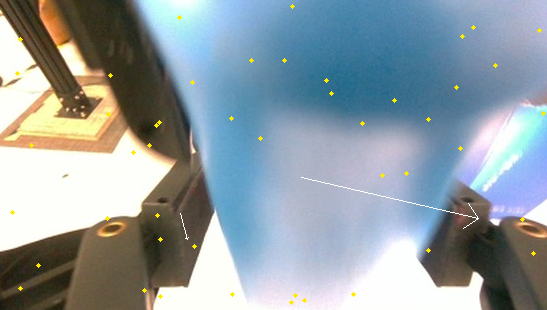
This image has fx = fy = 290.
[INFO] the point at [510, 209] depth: 12 inches
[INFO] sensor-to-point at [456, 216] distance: 3 inches
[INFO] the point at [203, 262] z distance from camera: 12 inches
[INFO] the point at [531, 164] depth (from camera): 10 inches
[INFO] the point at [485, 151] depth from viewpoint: 10 inches
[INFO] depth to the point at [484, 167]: 11 inches
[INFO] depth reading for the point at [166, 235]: 3 inches
